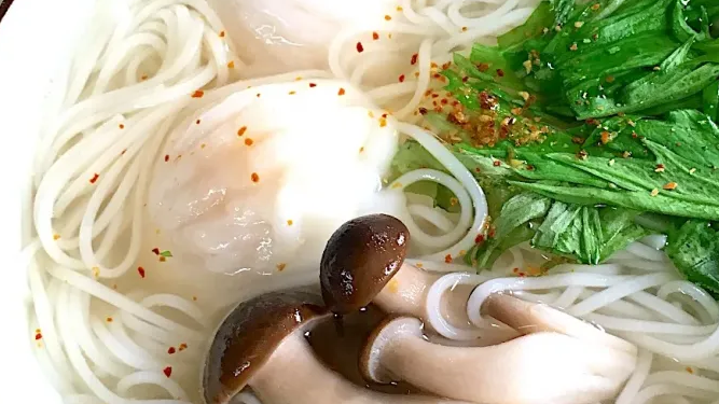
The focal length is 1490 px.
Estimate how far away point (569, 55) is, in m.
0.258
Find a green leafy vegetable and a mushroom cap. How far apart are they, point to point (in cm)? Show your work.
Green leafy vegetable: pixel (662, 130), depth ≈ 24.8 cm
Mushroom cap: pixel (252, 340), depth ≈ 23.1 cm
Offset in the image plane ≈ 7.4 cm
Depth offset = 24.8 - 23.1 = 1.7 cm
Distance = √(offset in the image plane² + depth offset²) = √(7.4² + 1.7²) = 7.6 cm
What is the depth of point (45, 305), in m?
0.259
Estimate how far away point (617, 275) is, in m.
0.251
